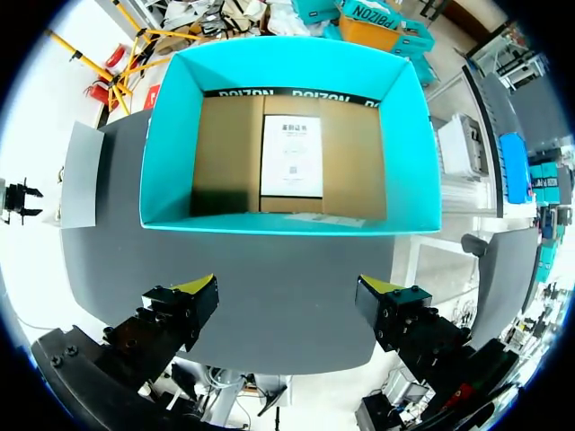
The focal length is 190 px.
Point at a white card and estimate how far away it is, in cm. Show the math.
Pixel: (292, 163)
Endpoints: (263, 155), (322, 157)
Size in pixels = √((322 − 263)² + (157 − 155)²) = 59 px
Real size ≈ 11.3 cm
Depth = focal length × real size ÷ size in pixels = 190 × 11.3 ÷ 59 = 36.4 cm
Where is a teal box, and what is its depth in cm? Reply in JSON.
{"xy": [288, 63], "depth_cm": 24.5}
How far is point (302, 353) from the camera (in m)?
0.354
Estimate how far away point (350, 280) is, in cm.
35.4
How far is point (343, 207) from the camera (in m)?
0.348
